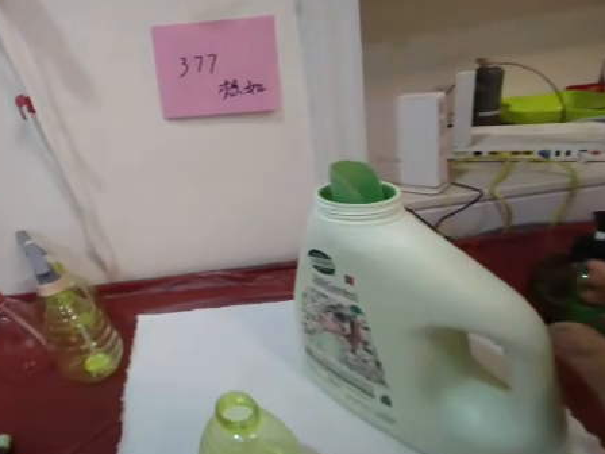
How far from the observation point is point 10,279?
550mm

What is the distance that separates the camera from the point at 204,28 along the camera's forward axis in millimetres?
430

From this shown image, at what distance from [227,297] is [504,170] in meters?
0.471

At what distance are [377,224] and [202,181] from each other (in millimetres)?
296

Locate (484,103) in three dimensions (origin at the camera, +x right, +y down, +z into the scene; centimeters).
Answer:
(32.3, -31.1, 91.0)

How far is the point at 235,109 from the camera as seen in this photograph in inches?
19.45

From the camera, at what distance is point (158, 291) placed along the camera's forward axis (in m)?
0.598

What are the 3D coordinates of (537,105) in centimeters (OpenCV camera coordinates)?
(40.9, -30.2, 92.7)

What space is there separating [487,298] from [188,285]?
1.322 ft

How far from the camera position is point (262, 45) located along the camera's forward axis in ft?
1.502

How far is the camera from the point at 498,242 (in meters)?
0.721

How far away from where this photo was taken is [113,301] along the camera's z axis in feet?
1.899

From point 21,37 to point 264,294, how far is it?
0.513 meters

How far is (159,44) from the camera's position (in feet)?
1.395

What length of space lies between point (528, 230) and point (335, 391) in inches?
17.65

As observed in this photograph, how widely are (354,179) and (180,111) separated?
272 mm

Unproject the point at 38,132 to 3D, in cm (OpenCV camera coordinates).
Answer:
(-31.0, -14.6, 43.1)

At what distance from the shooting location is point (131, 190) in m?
0.530
